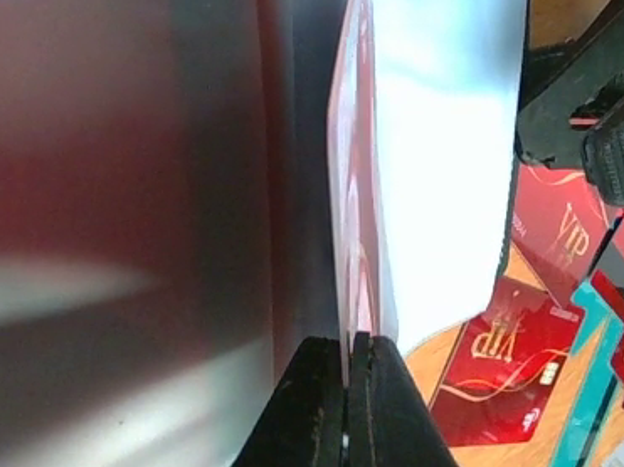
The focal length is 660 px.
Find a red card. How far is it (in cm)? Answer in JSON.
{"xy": [508, 355], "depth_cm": 20.9}
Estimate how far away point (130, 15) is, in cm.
8.8
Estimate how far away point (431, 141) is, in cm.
13.3
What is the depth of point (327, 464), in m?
0.066
